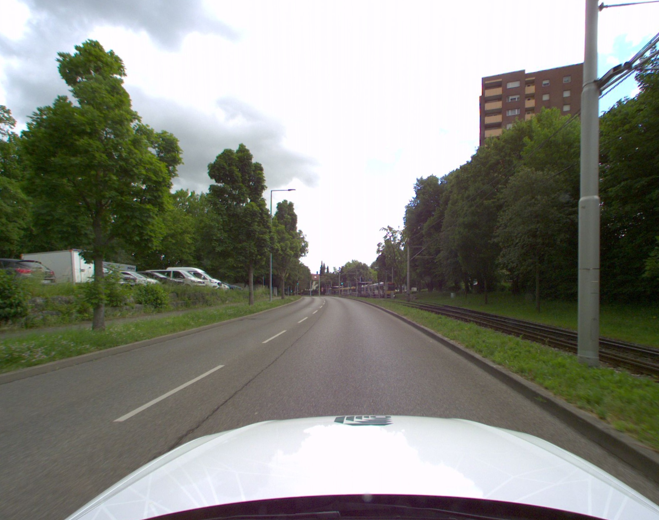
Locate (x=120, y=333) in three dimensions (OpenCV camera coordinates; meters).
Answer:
(-5.89, 2.12, 10.31)

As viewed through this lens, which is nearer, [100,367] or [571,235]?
[100,367]

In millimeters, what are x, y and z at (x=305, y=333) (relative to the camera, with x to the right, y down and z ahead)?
(-757, 2485, 11733)

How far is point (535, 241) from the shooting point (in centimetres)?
2165

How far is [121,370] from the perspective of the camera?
273 inches

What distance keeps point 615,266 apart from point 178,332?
24.3 m

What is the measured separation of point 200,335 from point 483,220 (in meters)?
28.5

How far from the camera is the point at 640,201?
18.1 metres

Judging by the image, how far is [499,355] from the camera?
19.3 feet

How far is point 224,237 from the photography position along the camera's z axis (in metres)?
22.8

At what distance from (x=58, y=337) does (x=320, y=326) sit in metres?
8.07

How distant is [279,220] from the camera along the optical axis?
125ft

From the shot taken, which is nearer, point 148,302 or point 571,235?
point 148,302

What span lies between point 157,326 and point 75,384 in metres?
6.55

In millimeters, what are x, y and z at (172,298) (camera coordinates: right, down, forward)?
(-9545, 2425, 22096)

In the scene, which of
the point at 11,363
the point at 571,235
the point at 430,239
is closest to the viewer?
the point at 11,363

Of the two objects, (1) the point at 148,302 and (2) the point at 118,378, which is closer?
(2) the point at 118,378

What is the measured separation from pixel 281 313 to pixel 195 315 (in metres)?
6.82

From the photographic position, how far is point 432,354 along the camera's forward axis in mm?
7269

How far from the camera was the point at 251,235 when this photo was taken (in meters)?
23.2

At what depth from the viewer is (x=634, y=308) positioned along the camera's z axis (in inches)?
743

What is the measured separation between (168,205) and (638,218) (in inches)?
986

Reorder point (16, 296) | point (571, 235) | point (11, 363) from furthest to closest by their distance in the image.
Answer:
point (571, 235)
point (16, 296)
point (11, 363)
